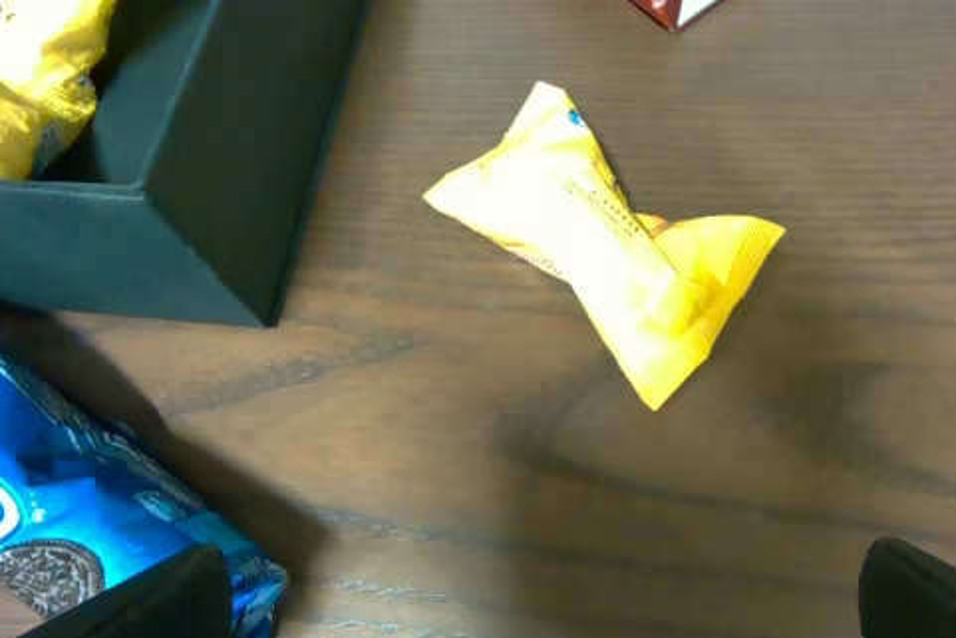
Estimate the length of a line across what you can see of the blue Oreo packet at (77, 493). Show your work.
True size ≈ 4.9 cm
Opposite edges: (8, 584), (121, 436)
Size in pixels = √((121 - 8)² + (584 - 436)²) = 186 px
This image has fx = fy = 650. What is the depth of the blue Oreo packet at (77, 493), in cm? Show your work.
Distance = focal length × true size / size in pixels = 650 × 4.9 / 186 = 17.1 cm
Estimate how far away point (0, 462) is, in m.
0.169
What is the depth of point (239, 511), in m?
0.201
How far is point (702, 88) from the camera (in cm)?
26.5
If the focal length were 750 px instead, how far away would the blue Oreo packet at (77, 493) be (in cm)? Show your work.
Distance = focal length × true size / size in pixels = 750 × 4.9 / 186 = 19.8 cm
